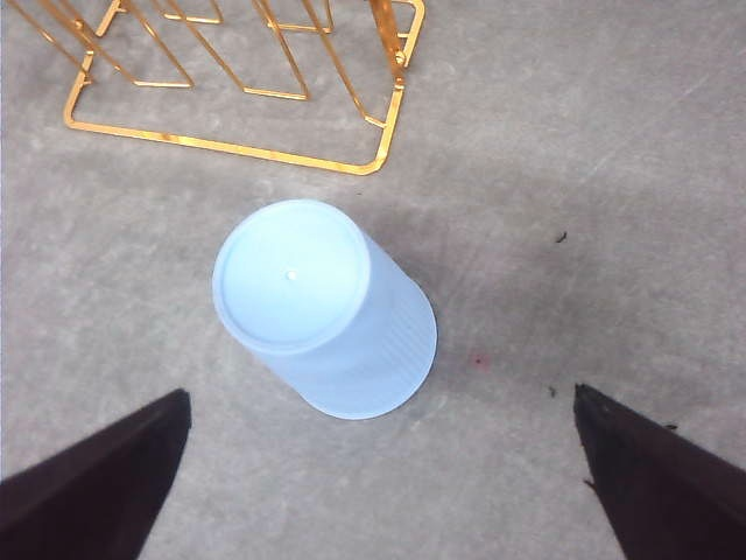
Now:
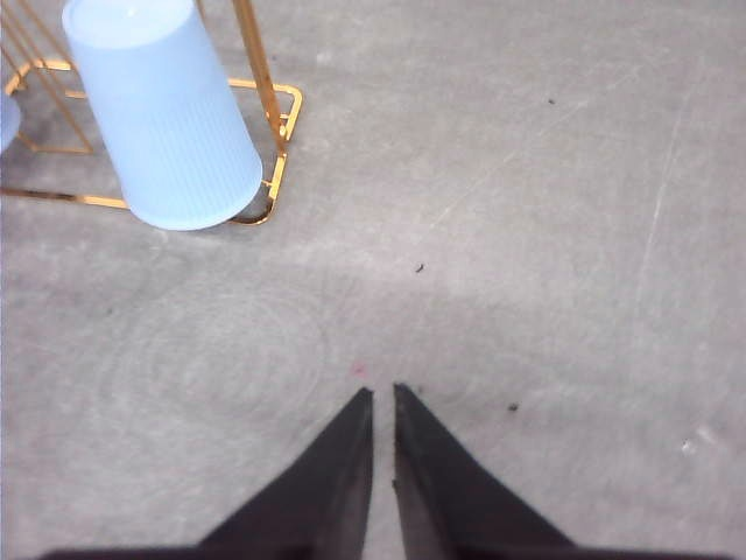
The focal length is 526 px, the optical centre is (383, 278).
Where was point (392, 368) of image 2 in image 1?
[518, 361]
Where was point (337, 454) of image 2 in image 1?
on the gripper
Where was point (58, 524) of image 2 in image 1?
hidden
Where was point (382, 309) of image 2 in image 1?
[511, 287]
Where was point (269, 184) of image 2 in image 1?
[383, 125]
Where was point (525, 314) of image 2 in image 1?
[699, 306]
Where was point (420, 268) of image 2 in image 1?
[562, 238]
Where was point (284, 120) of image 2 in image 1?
[403, 40]
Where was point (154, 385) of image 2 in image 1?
hidden
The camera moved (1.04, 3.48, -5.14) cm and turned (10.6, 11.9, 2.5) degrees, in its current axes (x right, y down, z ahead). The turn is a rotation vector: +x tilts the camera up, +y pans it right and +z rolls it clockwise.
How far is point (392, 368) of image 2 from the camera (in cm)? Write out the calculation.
Match in image 1: (518, 361)
Lens distortion: small
Without the rotation = (518, 361) rotated by (-10.6, -11.9, -2.5) degrees = (415, 457)
Shift in y = 457 - 368 = 89 px
Pixels from centre = 457 - 278 = 179 px
Depth = (focal length · move down - pixels from centre · move ahead) / shift = (526 · 3.48 - 179 · (-5.14)) / 89 = (1830.48 - (-920.06)) / 89 = 2750.54 / 89 = 30.9 cm
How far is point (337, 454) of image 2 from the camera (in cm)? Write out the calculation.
Match in image 1: it moves with the camera, so can't triangulate
Estimated depth ≈ 9.0 cm
